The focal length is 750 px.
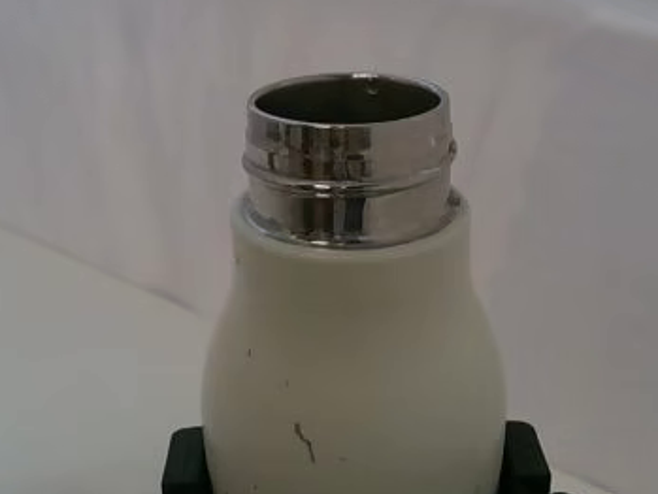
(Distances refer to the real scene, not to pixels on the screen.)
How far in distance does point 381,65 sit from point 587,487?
0.299m

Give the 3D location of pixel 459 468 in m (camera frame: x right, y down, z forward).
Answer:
(0.025, 0.043, 0.146)

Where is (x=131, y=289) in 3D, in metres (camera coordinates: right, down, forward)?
(-0.167, 0.035, 0.629)

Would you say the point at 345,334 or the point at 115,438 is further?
the point at 115,438

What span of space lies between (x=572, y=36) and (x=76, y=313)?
41.0 cm

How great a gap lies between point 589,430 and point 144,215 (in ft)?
1.184

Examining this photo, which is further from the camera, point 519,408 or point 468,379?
point 519,408

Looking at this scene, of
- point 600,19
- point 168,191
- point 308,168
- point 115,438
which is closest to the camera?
point 308,168

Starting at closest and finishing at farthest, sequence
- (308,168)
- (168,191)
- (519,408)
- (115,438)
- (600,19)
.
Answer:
1. (308,168)
2. (600,19)
3. (115,438)
4. (519,408)
5. (168,191)

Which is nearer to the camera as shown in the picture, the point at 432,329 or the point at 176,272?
the point at 432,329

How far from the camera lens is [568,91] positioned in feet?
1.366

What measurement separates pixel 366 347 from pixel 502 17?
1.114 ft

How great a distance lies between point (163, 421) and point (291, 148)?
38.7 centimetres

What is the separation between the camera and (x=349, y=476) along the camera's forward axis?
0.140m

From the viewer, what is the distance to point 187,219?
571 mm

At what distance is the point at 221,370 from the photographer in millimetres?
146

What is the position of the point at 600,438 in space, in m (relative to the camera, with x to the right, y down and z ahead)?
(0.170, 0.120, 0.471)

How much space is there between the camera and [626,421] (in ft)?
1.505

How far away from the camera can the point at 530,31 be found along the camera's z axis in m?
0.417

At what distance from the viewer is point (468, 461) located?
0.147m

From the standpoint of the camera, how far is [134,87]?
1.825ft

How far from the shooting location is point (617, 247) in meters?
0.430

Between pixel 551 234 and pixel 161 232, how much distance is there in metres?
0.302
